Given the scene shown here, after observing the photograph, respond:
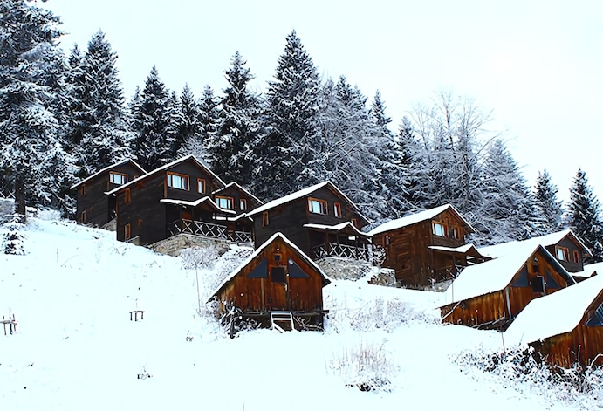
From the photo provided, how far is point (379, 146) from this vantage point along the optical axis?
61.1 meters

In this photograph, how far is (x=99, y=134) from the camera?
2445 inches

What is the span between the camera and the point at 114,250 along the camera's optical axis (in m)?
41.3

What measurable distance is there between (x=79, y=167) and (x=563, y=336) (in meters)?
44.3

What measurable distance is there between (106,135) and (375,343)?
4080cm

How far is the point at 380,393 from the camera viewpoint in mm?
22805

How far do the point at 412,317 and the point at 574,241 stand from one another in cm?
2739

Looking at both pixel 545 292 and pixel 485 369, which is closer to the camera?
pixel 485 369

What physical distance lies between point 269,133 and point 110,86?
16678mm

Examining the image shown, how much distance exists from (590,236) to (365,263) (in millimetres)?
30854

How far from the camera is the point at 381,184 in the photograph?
201 feet

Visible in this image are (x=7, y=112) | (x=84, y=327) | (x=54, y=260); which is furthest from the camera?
(x=7, y=112)

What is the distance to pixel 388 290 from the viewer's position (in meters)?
40.8

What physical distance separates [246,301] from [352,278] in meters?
18.4

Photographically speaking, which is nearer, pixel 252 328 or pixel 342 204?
pixel 252 328

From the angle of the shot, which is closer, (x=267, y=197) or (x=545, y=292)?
(x=545, y=292)

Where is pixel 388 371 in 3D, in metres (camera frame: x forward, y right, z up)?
(24.38, 2.97, -5.68)

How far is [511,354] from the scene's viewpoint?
28.5 meters

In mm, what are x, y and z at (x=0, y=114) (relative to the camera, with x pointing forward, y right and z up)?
(43695, -19395, 5844)

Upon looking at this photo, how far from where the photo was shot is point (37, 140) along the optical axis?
43453 mm

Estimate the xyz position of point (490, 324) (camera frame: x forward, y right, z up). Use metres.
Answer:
(35.17, 9.24, -5.80)

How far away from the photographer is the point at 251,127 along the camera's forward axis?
60.2 meters

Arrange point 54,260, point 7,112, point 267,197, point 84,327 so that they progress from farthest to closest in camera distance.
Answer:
point 267,197, point 7,112, point 54,260, point 84,327
